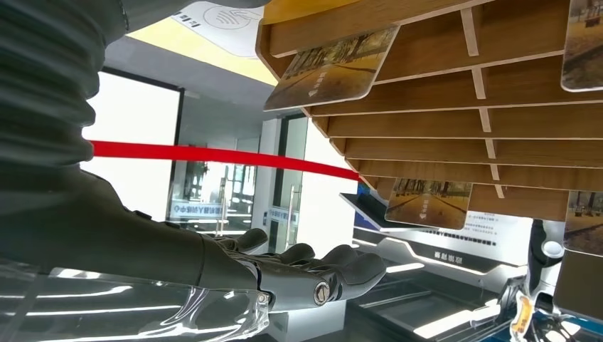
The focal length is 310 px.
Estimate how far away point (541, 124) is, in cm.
13.9
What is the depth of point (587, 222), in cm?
15.8
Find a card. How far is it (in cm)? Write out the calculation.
Pixel: (428, 202)
Endpoints: (389, 199), (467, 206)
Size in the image = sqrt((467 - 389)**2 + (206 - 199)**2) = 78 px
Actual size ~ 5.1 cm
Depth = focal length * actual size / size in the image = 310 * 5.1 / 78 = 20.3 cm
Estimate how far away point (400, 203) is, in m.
0.220
